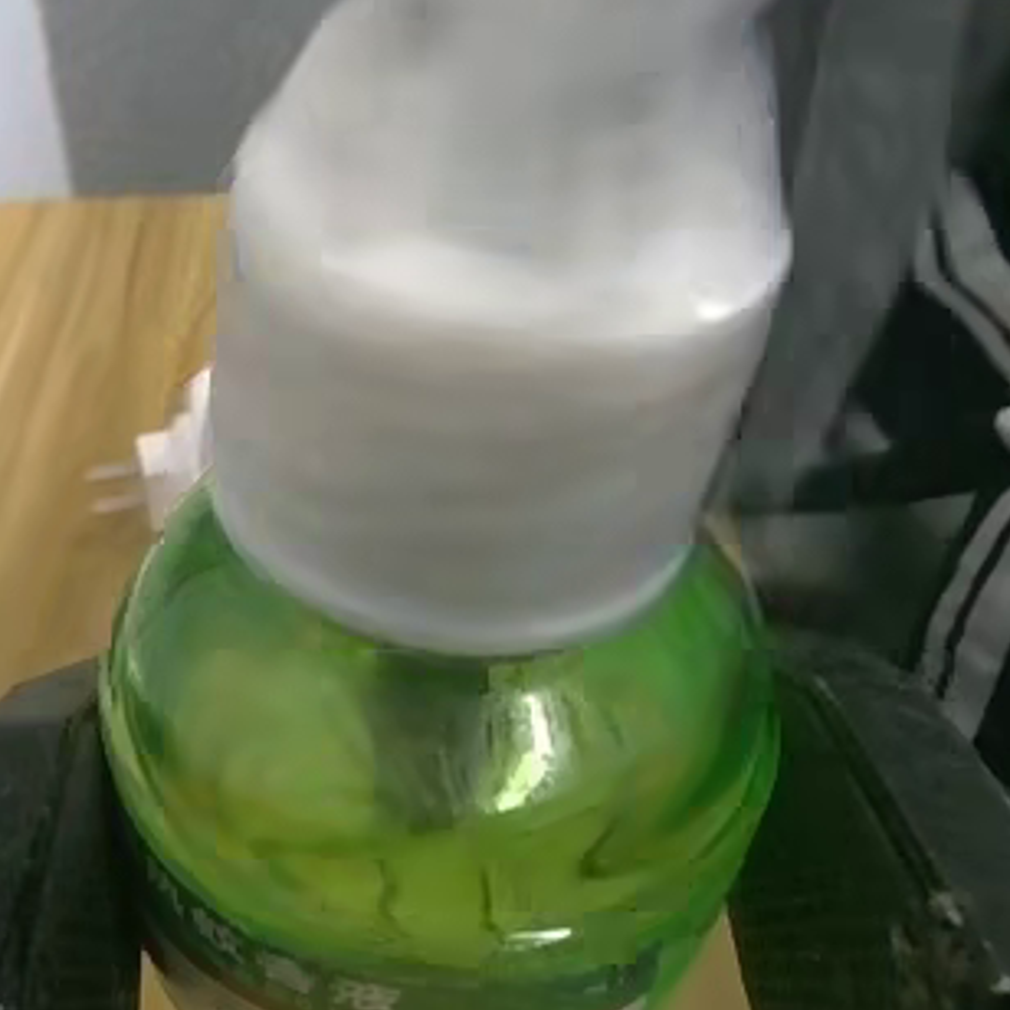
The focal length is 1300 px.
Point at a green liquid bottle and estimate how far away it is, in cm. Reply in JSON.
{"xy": [434, 844], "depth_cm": 6.7}
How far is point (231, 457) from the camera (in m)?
0.064
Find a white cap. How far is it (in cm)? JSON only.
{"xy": [503, 368], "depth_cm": 5.5}
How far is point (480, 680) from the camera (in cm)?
6.5
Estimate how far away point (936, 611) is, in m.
0.824
